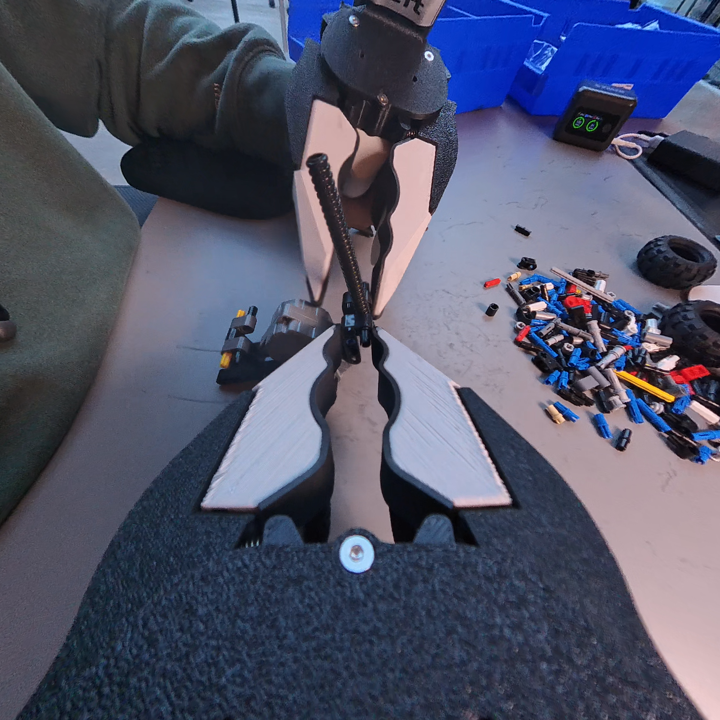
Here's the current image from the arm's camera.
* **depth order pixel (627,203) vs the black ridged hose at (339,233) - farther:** Pixel (627,203).
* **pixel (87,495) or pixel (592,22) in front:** Pixel (87,495).
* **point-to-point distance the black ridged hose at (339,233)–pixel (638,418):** 226 millimetres.
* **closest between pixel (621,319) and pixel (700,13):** Pixel (621,319).
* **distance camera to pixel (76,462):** 162 millimetres.
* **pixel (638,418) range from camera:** 199 millimetres.
